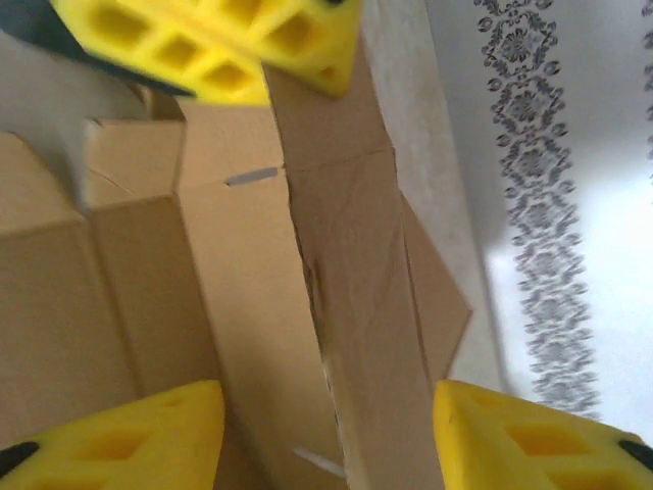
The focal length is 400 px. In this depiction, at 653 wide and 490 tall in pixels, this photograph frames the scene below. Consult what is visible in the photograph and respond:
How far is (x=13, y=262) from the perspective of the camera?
172 millimetres

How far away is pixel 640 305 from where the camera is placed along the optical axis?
41.3cm

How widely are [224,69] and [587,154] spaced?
41.8cm

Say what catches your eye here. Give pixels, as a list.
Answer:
- upright box wall (347, 306)

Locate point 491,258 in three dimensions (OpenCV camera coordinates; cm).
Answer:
(20.6, 1.2, 50.0)

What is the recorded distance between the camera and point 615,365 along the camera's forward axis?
453 mm

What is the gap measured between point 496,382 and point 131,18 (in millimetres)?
571

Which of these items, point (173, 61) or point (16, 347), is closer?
point (173, 61)

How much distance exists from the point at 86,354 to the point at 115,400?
2.9cm

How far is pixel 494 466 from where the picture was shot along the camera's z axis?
0.061 metres

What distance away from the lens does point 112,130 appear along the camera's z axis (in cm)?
18.6

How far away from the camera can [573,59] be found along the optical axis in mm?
370

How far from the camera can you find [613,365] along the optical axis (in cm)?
45.5

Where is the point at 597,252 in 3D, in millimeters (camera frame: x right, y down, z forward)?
(286, 3, 420)

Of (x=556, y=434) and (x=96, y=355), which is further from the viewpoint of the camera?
(x=96, y=355)

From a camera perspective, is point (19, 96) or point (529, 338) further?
point (529, 338)

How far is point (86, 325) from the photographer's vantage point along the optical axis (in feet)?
0.624

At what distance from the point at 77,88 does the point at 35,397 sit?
0.145 m
